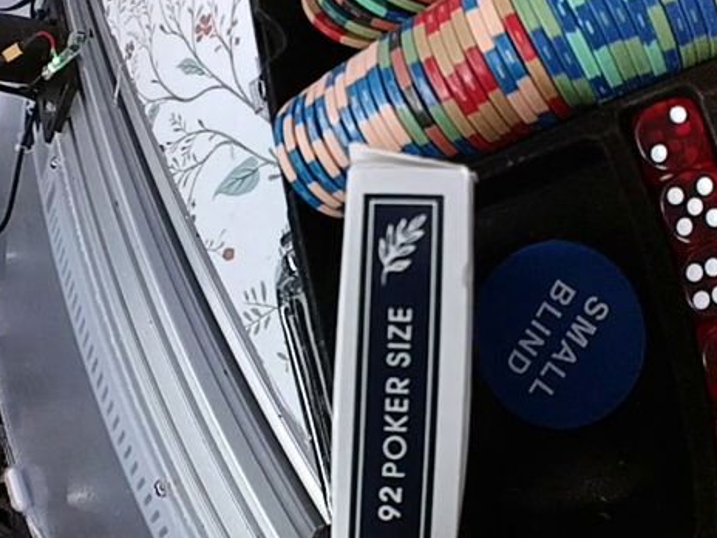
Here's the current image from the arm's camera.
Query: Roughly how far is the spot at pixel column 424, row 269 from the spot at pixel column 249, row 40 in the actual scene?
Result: Approximately 18.9 cm.
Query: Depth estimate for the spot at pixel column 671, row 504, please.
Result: 10.5 cm.
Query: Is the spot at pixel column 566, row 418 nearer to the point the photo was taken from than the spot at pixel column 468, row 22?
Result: No.
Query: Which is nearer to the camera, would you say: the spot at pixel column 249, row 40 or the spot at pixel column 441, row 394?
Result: That would be the spot at pixel column 441, row 394.
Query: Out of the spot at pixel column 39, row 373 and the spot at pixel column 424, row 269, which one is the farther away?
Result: Probably the spot at pixel column 39, row 373.
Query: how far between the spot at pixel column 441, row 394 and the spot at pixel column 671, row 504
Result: Looks like 8.5 cm.
